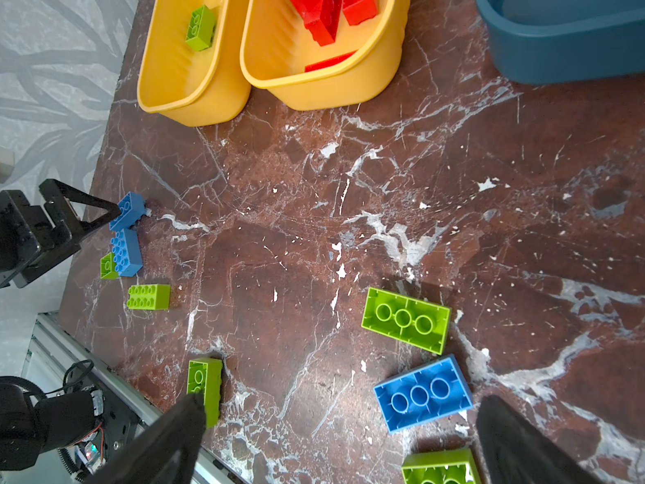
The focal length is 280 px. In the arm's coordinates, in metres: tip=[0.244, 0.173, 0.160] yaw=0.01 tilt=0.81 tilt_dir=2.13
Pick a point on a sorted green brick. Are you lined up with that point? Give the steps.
Sorted green brick: at (409, 319)
Going straight down, the gripper lands at: (423, 349)
Error right in the picture ≈ -0.007 m
Error up in the picture ≈ 0.022 m
Picture right, in the arm's axes = (cos(yaw), sin(yaw)) = (cos(0.01), sin(0.01)) = (1.000, 0.010)
Picture up, in the arm's axes = (-sin(yaw), cos(yaw)) = (-0.010, 1.000)
Move = error right · picture right + error up · picture up = -0.007 · (1.000, 0.010) + 0.022 · (-0.010, 1.000) = (-0.007, 0.022) m
New position = tip + move = (0.244, 0.173) + (-0.007, 0.022) = (0.237, 0.195) m
Distance to move = √((-0.007)² + 0.022²) = 0.023 m
Lined up (within 0.02 m)? 0.023 ≥ 0.02, so no
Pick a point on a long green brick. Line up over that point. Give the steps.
Long green brick: at (444, 471)
Going straight down, the gripper lands at: (423, 349)
Error right in the picture ≈ 0.011 m
Error up in the picture ≈ -0.075 m
Picture right, in the arm's axes = (cos(yaw), sin(yaw)) = (cos(0.01), sin(0.01)) = (1.000, 0.010)
Picture up, in the arm's axes = (-sin(yaw), cos(yaw)) = (-0.010, 1.000)
Move = error right · picture right + error up · picture up = 0.011 · (1.000, 0.010) + (-0.075) · (-0.010, 1.000) = (0.012, -0.075) m
New position = tip + move = (0.244, 0.173) + (0.012, -0.075) = (0.256, 0.098) m
Distance to move = √(0.012² + (-0.075)²) = 0.076 m
Lined up before moving (within 0.02 m)? 0.076 ≥ 0.02, so no
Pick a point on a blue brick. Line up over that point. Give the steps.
Blue brick: at (425, 394)
Going straight down, the gripper lands at: (423, 349)
Error right in the picture ≈ 0.002 m
Error up in the picture ≈ -0.029 m
Picture right, in the arm's axes = (cos(yaw), sin(yaw)) = (cos(0.01), sin(0.01)) = (1.000, 0.010)
Picture up, in the arm's axes = (-sin(yaw), cos(yaw)) = (-0.010, 1.000)
Move = error right · picture right + error up · picture up = 0.002 · (1.000, 0.010) + (-0.029) · (-0.010, 1.000) = (0.002, -0.029) m
New position = tip + move = (0.244, 0.173) + (0.002, -0.029) = (0.246, 0.144) m
Distance to move = √(0.002² + (-0.029)²) = 0.029 m
Lined up before moving (within 0.02 m)? 0.029 ≥ 0.02, so no
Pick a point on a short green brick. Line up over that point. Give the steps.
Short green brick: at (148, 296)
Going straight down, the gripper lands at: (423, 349)
Error right in the picture ≈ -0.359 m
Error up in the picture ≈ 0.048 m
Picture right, in the arm's axes = (cos(yaw), sin(yaw)) = (cos(0.01), sin(0.01)) = (1.000, 0.010)
Picture up, in the arm's axes = (-sin(yaw), cos(yaw)) = (-0.010, 1.000)
Move = error right · picture right + error up · picture up = -0.359 · (1.000, 0.010) + 0.048 · (-0.010, 1.000) = (-0.359, 0.044) m
New position = tip + move = (0.244, 0.173) + (-0.359, 0.044) = (-0.115, 0.217) m
Distance to move = √((-0.359)² + 0.044²) = 0.362 m
Lined up before moving (within 0.02 m)? 0.362 ≥ 0.02, so no
